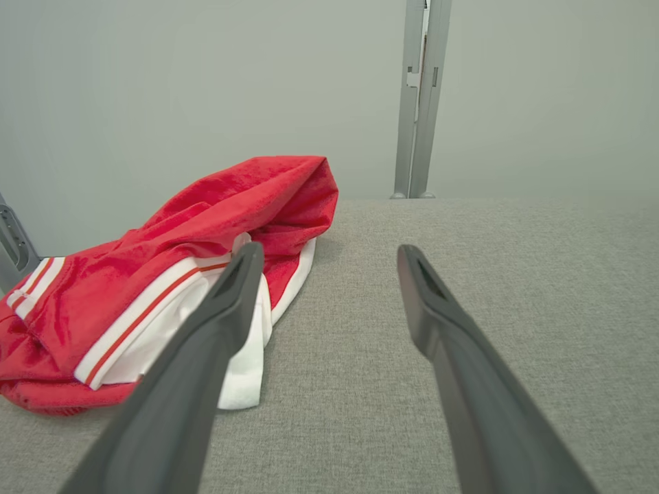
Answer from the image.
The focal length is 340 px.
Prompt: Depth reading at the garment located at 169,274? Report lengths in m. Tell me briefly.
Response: Approximately 0.227 m.

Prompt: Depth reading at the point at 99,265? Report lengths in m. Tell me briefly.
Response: Approximately 0.264 m.

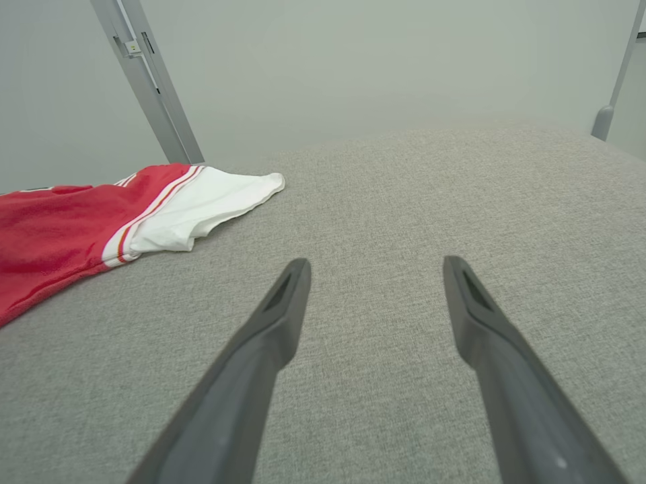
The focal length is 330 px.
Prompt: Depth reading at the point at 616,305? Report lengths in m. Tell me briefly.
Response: Approximately 0.176 m.

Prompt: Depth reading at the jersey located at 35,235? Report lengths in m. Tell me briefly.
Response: Approximately 0.276 m.

